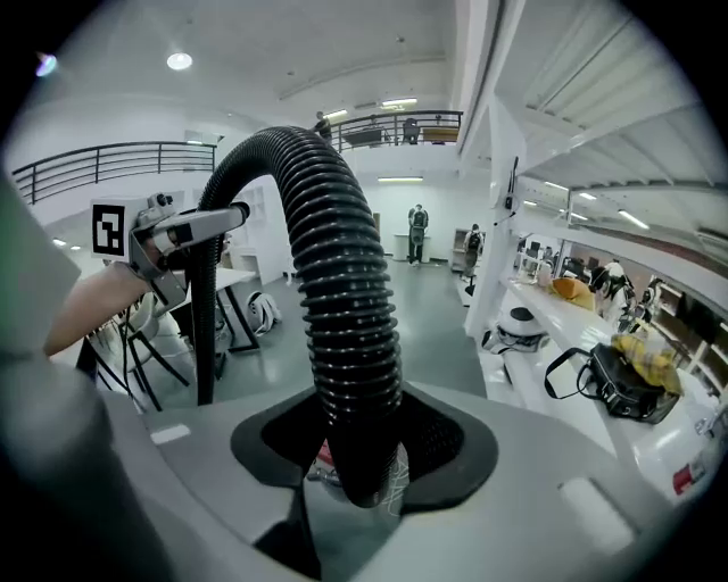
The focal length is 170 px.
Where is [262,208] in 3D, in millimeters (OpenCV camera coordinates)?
(-1999, -1696, 2902)

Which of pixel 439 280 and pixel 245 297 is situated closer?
pixel 245 297

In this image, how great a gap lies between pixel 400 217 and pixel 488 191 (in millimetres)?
2682

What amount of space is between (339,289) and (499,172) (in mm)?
1769

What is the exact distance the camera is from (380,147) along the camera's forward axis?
11.027 feet

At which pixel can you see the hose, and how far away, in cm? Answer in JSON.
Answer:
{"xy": [340, 284], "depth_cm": 6.6}

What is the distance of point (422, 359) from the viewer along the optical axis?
4.634 ft

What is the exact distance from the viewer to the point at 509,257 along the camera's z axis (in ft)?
3.918

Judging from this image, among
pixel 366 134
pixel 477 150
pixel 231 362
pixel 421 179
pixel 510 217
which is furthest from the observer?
pixel 421 179

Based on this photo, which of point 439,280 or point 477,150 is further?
point 439,280

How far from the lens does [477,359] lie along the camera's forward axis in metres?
1.347

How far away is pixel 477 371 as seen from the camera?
1.228m

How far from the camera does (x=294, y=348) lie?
5.177 ft

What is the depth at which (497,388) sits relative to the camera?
3.784ft

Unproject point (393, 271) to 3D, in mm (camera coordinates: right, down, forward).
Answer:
(689, -551, 3997)

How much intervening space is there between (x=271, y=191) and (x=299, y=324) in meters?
2.703

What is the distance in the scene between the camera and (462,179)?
3867 mm

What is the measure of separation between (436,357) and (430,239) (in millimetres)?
3997
